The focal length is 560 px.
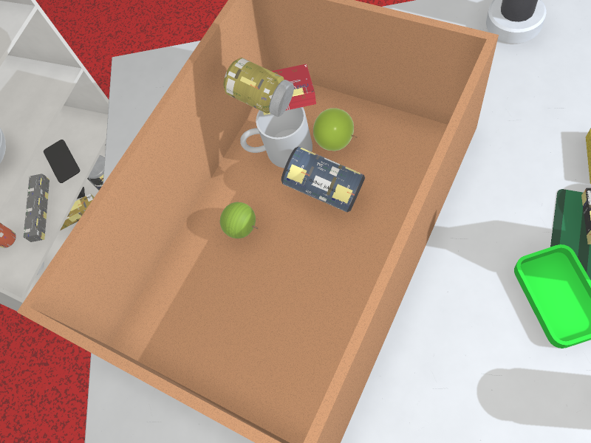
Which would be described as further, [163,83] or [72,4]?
[72,4]

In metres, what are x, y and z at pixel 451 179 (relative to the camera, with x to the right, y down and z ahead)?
(0.241, -0.066, 0.860)

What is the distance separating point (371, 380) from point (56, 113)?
3.581 feet

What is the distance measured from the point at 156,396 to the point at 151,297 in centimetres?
15.7

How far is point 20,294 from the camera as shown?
1.471m

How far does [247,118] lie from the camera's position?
1.027 m

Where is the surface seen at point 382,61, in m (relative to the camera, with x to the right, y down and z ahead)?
(0.139, -0.256, 0.891)

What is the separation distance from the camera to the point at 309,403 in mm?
796

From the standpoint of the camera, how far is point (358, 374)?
2.241ft

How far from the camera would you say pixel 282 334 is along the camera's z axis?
33.23 inches

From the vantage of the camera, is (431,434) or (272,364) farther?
(272,364)

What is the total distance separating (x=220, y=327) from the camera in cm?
86.4

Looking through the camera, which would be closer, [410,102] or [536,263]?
[536,263]

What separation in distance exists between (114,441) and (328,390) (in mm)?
406

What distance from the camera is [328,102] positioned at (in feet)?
3.329

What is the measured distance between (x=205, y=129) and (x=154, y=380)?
43.6 centimetres

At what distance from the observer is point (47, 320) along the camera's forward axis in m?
0.675
